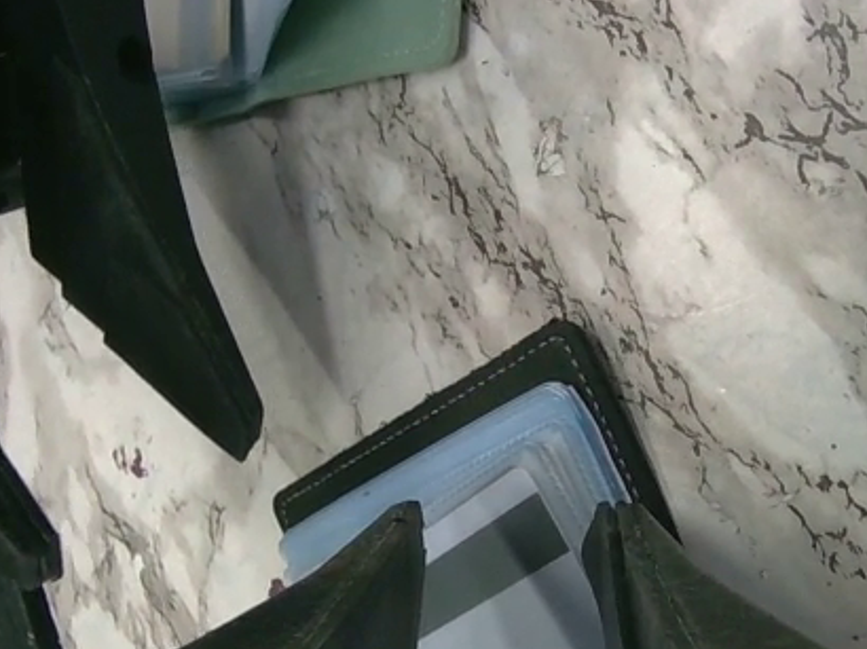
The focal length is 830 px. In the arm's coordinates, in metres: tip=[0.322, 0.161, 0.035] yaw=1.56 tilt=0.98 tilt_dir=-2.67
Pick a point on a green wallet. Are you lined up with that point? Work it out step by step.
Green wallet: at (375, 13)
Going straight down, the gripper lands at: (552, 516)
Offset right in the picture ≈ -0.047 m
Offset up in the picture ≈ 0.108 m
Picture right, in the arm's axes = (cos(yaw), sin(yaw)) = (cos(1.56), sin(1.56)) = (0.011, 1.000)
Picture up, in the arm's axes = (-sin(yaw), cos(yaw)) = (-1.000, 0.011)
Move = offset right · picture right + offset up · picture up = -0.047 · (0.011, 1.000) + 0.108 · (-1.000, 0.011) = (-0.109, -0.046) m
Goal = tip + move = (0.322, 0.161) + (-0.109, -0.046) = (0.213, 0.115) m
Length of the move = √((-0.109)² + (-0.046)²) = 0.118 m
Lined up (within 0.02 m)? 0.118 ≥ 0.02, so no
